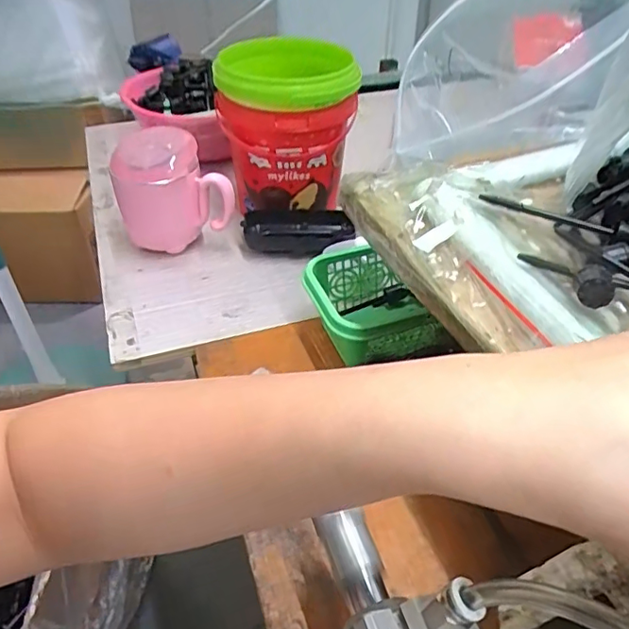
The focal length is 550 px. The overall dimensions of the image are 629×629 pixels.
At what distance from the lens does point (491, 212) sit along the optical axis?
304 mm

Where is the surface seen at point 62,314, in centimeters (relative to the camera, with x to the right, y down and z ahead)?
(-70.7, -0.1, 154.1)

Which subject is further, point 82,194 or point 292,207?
point 82,194

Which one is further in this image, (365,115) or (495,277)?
(365,115)

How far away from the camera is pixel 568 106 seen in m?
0.41

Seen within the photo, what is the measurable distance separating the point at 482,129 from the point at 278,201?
206 mm

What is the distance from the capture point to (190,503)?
0.19 meters

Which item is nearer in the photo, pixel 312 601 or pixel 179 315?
pixel 312 601

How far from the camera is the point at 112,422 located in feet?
0.69

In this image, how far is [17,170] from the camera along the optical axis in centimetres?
150.9

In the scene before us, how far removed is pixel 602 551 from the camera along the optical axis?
25.5cm

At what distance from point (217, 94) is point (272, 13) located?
933 mm

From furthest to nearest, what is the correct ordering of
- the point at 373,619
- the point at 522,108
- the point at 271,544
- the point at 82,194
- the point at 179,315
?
1. the point at 82,194
2. the point at 179,315
3. the point at 522,108
4. the point at 271,544
5. the point at 373,619

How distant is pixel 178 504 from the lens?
7.75 inches

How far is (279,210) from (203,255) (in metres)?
0.09

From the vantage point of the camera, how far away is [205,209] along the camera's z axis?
50.8cm

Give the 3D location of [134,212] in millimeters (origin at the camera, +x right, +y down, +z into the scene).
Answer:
(-166, -94, 506)

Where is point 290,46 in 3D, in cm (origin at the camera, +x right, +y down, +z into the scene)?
(-2.4, -26.7, 54.7)

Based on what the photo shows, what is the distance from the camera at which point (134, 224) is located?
0.52 meters

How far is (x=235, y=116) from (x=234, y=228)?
10.1 cm

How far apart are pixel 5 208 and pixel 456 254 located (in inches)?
61.44

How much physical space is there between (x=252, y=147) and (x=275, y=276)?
11.8 cm

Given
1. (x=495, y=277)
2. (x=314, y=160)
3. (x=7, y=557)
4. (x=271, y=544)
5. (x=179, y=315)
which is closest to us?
(x=7, y=557)
